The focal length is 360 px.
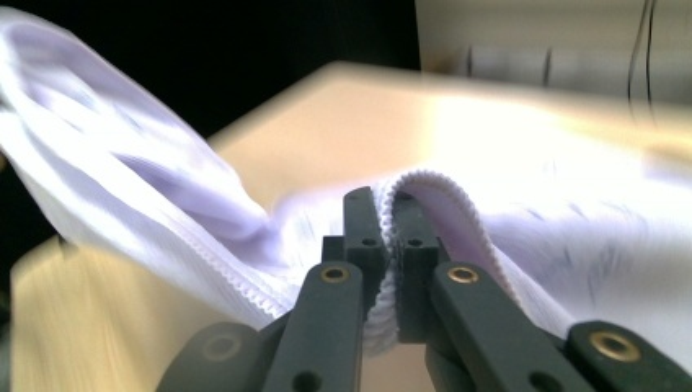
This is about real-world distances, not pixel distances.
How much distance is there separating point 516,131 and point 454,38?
3.808ft

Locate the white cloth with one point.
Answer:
(123, 178)

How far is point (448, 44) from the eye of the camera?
145.1 centimetres

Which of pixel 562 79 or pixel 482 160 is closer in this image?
pixel 482 160

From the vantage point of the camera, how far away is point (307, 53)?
1056 mm

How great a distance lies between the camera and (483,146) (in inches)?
16.32

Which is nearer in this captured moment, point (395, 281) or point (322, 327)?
point (322, 327)

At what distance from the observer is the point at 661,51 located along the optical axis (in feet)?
3.355

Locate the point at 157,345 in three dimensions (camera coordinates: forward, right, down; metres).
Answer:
(0.331, -0.177, 0.141)

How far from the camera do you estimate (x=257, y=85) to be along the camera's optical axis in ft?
3.325

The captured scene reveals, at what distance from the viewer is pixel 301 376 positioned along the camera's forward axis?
0.048 metres

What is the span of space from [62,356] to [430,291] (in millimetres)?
440

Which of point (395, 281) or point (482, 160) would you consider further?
point (482, 160)

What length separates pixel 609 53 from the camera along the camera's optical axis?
3.651 feet

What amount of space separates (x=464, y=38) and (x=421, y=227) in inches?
59.43

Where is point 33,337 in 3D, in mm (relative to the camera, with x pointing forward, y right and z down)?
(393, -347, 158)

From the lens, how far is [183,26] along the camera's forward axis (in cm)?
85.6

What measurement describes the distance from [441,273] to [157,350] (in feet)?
1.133
